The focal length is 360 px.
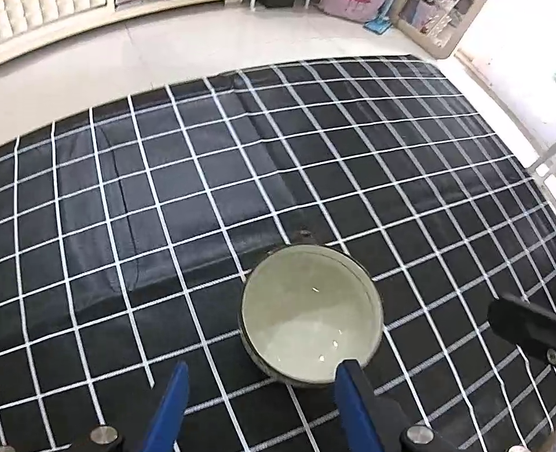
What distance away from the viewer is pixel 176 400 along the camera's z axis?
9.6 centimetres

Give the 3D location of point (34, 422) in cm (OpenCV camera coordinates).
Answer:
(-19.9, 15.3, 20.5)

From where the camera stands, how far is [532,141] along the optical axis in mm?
1346

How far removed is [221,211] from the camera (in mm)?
335

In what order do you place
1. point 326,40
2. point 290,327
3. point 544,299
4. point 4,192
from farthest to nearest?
point 326,40 → point 544,299 → point 4,192 → point 290,327

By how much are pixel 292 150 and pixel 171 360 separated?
0.826 ft

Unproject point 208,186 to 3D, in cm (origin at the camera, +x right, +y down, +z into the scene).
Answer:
(-6.9, -4.0, 34.8)

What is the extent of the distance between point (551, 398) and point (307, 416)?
304 millimetres

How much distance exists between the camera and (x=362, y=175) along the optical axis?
1.283ft

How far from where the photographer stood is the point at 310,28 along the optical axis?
1.422 m

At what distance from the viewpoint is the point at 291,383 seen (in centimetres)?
21.8

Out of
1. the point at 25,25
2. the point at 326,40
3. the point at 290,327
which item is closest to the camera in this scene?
the point at 290,327

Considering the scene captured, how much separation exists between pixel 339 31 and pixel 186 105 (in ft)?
4.453

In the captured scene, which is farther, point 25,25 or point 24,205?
point 25,25

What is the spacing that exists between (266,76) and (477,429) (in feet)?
1.597

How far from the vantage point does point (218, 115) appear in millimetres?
404

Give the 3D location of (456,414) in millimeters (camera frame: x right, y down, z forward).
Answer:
(170, 169, 267)

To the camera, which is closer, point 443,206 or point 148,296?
point 148,296

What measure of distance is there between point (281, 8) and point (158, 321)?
1672 mm

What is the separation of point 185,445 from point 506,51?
194.9 centimetres

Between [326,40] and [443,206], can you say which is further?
[326,40]

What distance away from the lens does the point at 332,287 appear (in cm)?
26.1

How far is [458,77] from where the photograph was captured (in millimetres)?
1471
